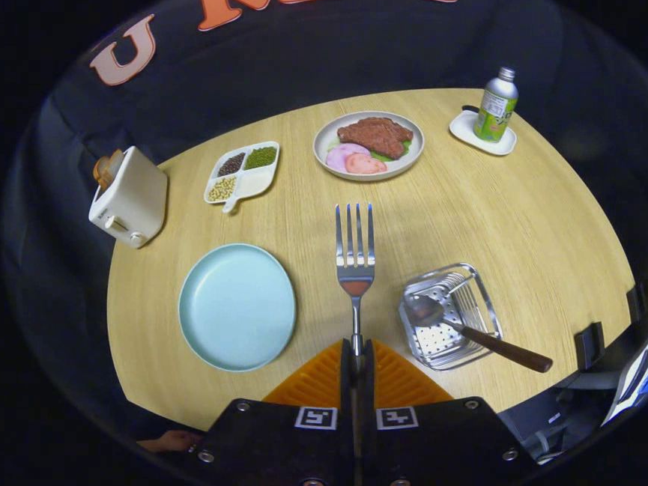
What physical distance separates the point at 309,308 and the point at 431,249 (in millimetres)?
190

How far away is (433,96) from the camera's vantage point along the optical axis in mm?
485

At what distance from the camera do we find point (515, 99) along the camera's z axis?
254 mm

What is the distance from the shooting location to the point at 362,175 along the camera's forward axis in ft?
1.222

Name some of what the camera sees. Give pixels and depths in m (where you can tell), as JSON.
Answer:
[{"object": "silver wire cutlery holder", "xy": [448, 316]}, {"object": "round pale wooden table", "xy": [532, 219], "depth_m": 0.286}, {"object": "round light blue plate", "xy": [237, 306], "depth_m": 0.343}, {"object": "silver metal fork", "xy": [354, 263]}]

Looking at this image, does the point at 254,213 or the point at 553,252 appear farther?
the point at 254,213

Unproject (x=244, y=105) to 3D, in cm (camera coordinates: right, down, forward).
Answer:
(-25.4, -46.5, 59.7)

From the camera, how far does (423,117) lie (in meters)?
0.446

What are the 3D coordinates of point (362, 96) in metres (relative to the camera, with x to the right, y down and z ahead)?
(0.090, -0.458, 0.548)

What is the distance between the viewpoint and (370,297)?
1.006ft

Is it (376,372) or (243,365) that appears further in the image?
(243,365)

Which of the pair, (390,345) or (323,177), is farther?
(323,177)

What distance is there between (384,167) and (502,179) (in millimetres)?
213

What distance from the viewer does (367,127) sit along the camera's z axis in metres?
0.412

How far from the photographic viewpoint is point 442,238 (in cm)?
31.6

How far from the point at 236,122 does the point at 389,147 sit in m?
0.539

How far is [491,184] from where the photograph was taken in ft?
1.087

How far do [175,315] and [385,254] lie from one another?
15.17 inches
